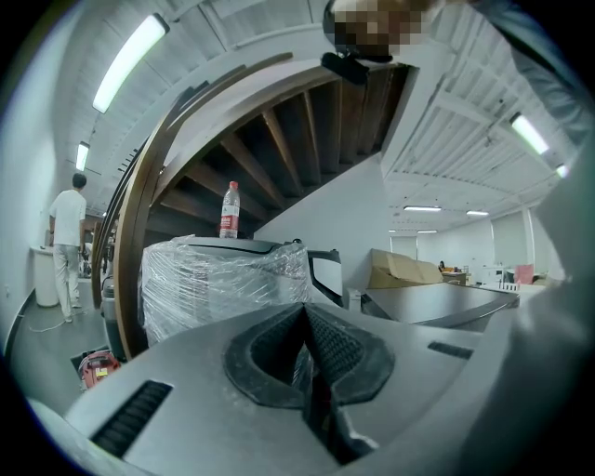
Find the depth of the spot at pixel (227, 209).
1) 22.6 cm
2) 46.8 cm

2

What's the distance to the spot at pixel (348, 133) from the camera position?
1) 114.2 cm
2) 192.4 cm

1

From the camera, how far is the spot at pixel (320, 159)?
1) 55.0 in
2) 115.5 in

1

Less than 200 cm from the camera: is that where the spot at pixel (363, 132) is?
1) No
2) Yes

2

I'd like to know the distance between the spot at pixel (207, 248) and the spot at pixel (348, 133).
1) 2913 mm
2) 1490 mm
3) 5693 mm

2

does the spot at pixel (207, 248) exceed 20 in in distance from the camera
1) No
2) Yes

1

